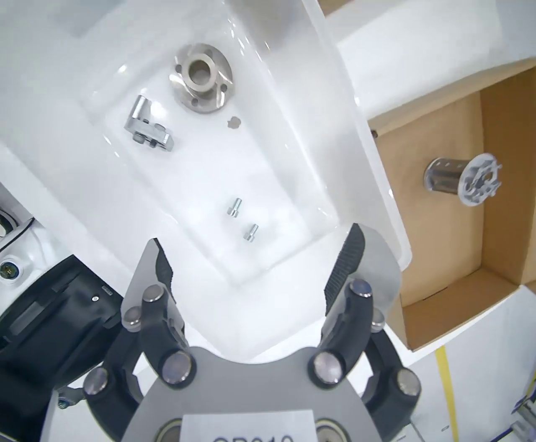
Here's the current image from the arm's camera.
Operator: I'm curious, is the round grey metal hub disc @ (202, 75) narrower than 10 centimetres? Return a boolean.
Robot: true
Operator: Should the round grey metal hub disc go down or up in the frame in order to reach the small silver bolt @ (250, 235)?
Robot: down
